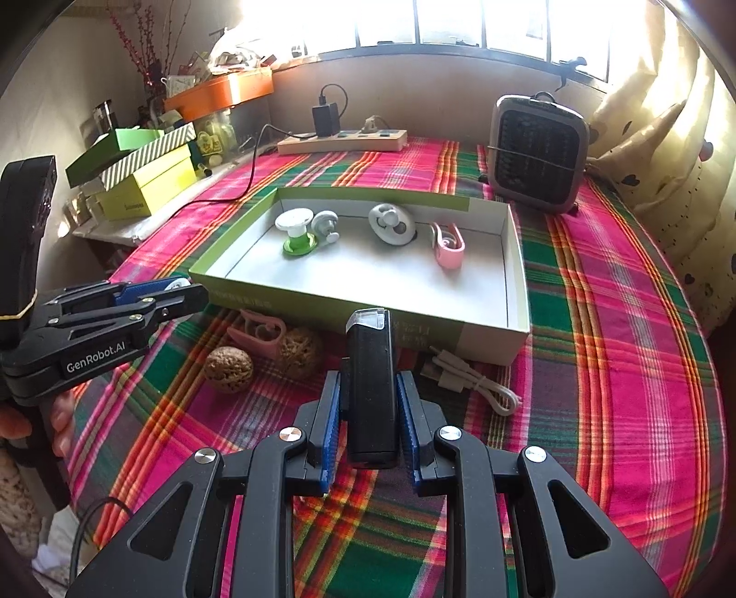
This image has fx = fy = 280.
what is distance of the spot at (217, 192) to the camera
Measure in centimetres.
Around 39.8 cm.
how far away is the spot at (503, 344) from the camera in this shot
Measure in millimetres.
Estimated at 143 mm.
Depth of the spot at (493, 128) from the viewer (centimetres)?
25.6 cm or so.
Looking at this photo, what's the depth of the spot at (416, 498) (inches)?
Somewhere near 4.5 in.
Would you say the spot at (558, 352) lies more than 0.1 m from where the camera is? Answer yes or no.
yes
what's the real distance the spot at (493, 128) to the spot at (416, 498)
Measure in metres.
approx 0.355 m
